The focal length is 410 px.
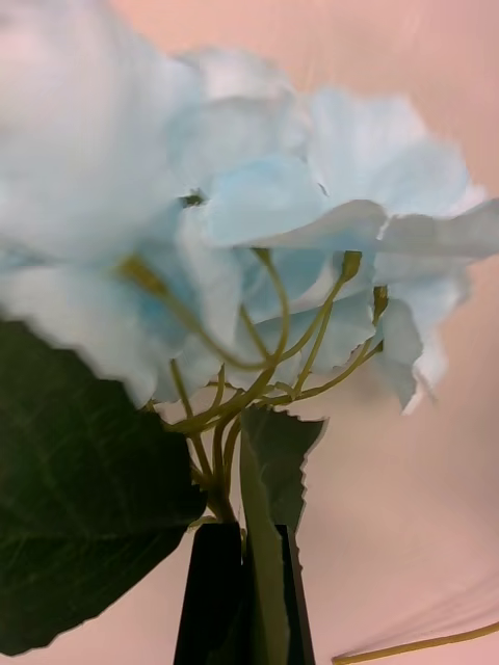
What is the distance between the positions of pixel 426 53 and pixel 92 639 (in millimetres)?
291

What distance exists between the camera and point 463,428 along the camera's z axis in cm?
17.1

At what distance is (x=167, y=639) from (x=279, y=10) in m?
0.274

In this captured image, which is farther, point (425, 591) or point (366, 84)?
point (425, 591)

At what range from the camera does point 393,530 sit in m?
0.186

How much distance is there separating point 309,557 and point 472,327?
126 mm

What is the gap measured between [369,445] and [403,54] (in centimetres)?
14.4

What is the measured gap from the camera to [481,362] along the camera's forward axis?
162 millimetres

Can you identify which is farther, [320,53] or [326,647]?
[326,647]

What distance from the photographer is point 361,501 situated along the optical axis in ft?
0.593

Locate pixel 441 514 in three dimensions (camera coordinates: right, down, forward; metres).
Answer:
(0.088, 0.083, 0.184)

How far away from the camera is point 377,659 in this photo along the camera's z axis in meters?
0.210

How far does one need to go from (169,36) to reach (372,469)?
0.587ft

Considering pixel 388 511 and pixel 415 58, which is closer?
pixel 415 58

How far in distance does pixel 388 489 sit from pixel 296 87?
16.4cm

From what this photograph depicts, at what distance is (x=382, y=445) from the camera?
173mm

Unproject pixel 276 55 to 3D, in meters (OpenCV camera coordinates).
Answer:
(0.009, -0.089, 0.130)

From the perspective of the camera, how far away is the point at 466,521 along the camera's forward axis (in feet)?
0.607

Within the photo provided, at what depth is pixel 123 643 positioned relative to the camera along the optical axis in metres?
0.205

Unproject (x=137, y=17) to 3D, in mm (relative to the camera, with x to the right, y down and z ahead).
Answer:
(-34, -99, 126)

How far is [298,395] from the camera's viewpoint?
16.6 cm
